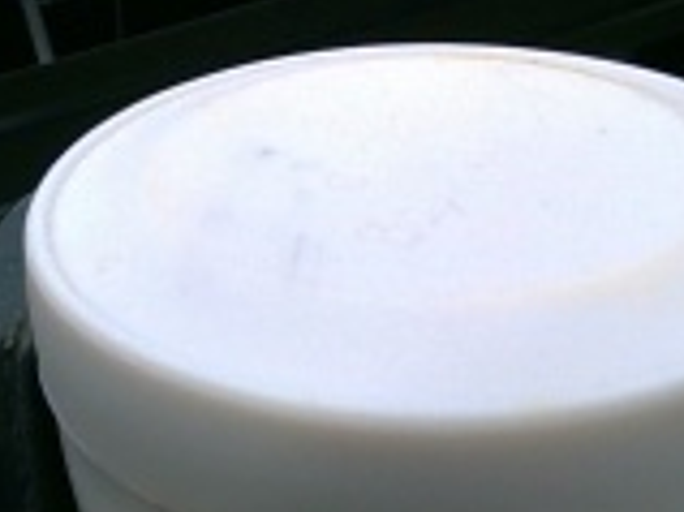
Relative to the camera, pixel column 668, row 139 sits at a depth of 0.07 meters.
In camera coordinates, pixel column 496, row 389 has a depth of 0.05 meters.
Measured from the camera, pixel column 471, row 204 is 0.07 meters away.
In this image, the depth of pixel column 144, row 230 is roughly 0.07 meters.
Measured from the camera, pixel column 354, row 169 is 0.07 meters away.
